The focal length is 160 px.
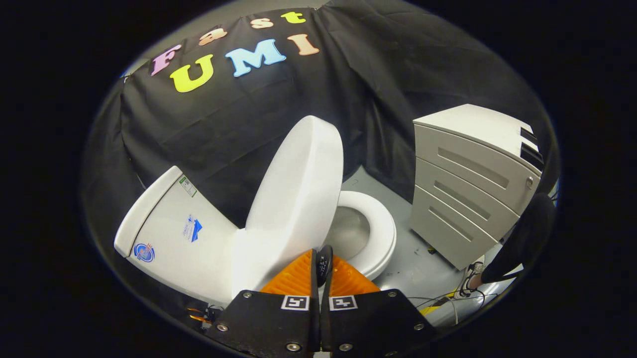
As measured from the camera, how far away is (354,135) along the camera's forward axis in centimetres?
128.6

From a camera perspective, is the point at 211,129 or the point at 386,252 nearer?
the point at 386,252

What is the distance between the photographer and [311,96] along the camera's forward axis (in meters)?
0.999

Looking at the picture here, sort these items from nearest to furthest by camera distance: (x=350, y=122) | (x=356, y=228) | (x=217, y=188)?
(x=356, y=228)
(x=217, y=188)
(x=350, y=122)

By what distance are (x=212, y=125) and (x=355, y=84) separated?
1.070 metres

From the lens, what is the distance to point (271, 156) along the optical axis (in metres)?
1.083

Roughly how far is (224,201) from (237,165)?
1.136 ft

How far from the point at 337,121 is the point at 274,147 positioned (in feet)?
1.777

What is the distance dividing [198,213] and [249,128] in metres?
0.784

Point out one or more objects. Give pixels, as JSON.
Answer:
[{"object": "grey drawer cabinet", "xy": [468, 184]}, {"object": "tank", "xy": [174, 233]}, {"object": "white toilet lid", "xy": [298, 193]}, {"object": "bowl", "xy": [351, 231]}, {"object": "white seat ring", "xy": [380, 233]}]

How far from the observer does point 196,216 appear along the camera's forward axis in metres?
0.328

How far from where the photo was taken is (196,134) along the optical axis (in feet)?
2.498

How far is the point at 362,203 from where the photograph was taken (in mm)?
445

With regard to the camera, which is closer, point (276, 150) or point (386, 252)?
point (386, 252)

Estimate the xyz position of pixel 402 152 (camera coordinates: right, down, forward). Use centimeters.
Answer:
(55.4, -23.1, 100.0)

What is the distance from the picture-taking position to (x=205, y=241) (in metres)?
0.305

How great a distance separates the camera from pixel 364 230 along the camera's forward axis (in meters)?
0.434

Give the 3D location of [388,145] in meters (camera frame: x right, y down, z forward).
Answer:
(0.479, -0.298, 1.083)
